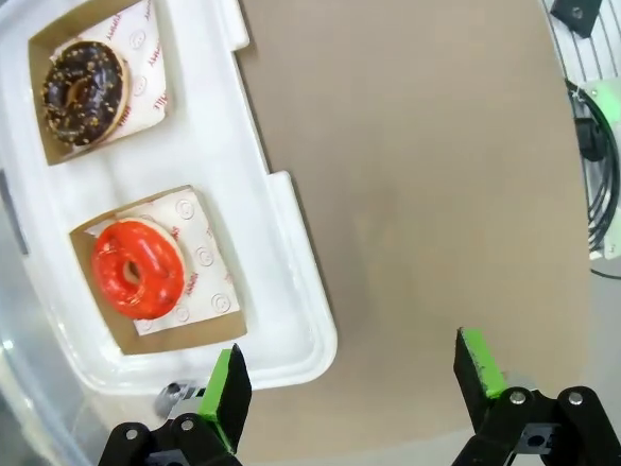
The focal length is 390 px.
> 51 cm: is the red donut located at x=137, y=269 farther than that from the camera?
no
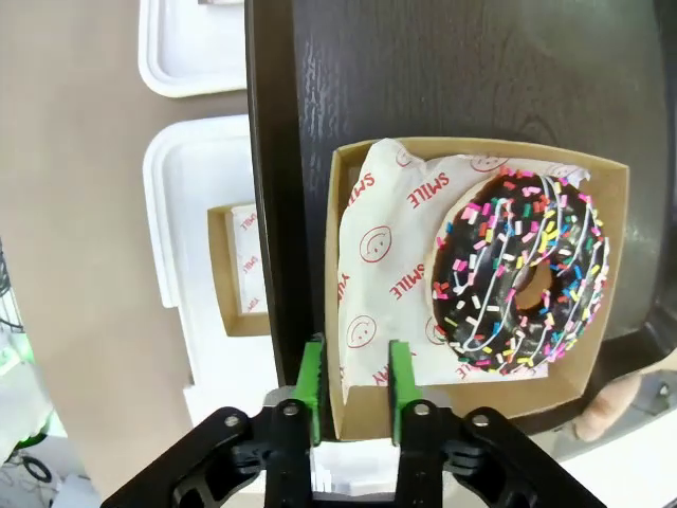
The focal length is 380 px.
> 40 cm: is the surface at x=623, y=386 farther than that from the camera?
no
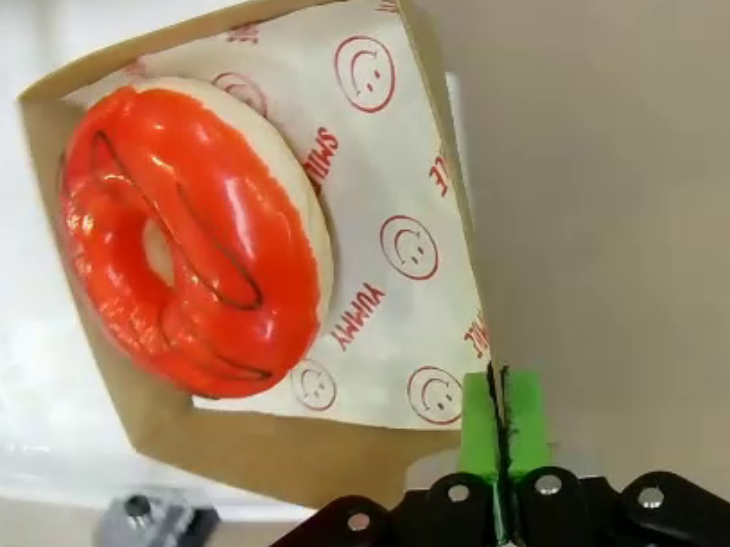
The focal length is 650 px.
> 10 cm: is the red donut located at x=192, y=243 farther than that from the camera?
yes
